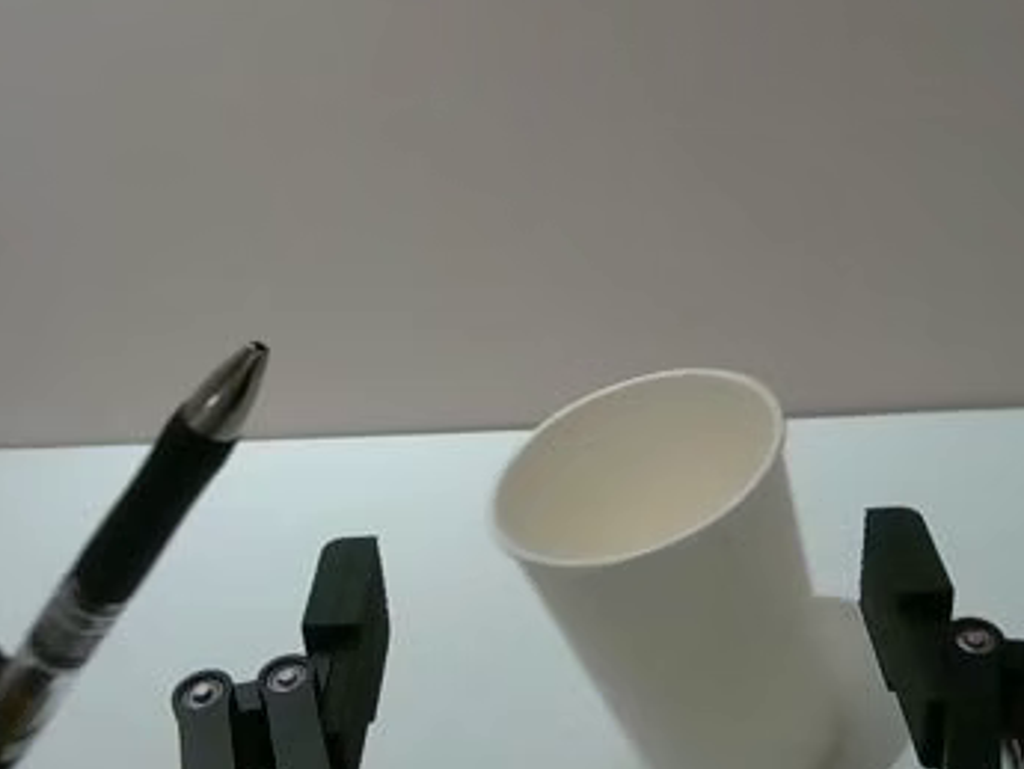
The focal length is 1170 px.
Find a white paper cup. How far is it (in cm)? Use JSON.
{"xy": [645, 506], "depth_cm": 37.5}
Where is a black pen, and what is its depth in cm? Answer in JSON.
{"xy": [197, 440], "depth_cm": 19.2}
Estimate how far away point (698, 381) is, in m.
0.36
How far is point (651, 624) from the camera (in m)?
0.30
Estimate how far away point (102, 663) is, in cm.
54.0
